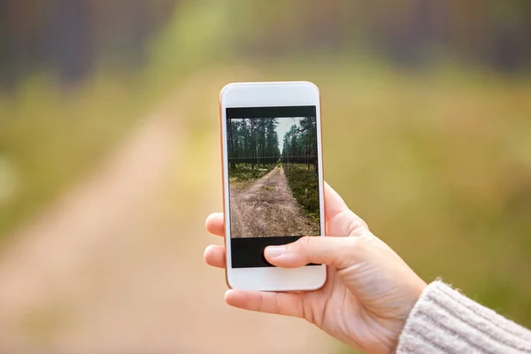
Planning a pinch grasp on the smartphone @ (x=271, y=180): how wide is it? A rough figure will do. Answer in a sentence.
A gripper closing on the smartphone @ (x=271, y=180) needs an opening of about 66 mm.

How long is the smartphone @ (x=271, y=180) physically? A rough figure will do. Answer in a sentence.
End to end, the smartphone @ (x=271, y=180) spans about 138 mm.

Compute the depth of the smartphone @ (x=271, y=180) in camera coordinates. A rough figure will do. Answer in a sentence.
The depth at the smartphone @ (x=271, y=180) is 480 mm.

